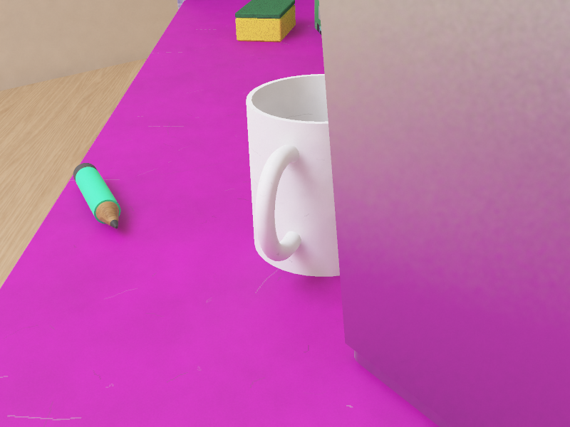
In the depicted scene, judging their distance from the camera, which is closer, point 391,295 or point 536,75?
point 536,75

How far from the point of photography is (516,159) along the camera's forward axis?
0.207m

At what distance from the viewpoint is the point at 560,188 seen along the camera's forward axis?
19.8 cm

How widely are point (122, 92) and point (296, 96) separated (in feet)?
10.536

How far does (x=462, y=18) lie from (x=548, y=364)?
0.372 feet

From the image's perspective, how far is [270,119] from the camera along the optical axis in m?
0.373

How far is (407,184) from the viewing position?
0.253 meters

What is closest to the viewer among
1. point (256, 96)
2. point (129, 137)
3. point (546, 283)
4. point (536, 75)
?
point (536, 75)

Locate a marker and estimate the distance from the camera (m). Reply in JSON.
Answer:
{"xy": [97, 194], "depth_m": 0.470}

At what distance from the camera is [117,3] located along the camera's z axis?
3.826 metres

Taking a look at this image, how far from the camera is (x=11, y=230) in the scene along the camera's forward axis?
89.80 inches

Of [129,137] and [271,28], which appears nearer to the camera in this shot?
[129,137]

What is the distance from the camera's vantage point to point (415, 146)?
0.242 metres

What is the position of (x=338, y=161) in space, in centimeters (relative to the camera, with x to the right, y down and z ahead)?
(2.1, -2.1, 28.4)

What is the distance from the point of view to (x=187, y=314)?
37.7 cm

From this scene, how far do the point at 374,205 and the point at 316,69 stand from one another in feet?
1.689

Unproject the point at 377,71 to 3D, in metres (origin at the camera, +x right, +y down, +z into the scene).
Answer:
(0.032, -0.049, 0.243)

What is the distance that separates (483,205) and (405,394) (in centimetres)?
11.8
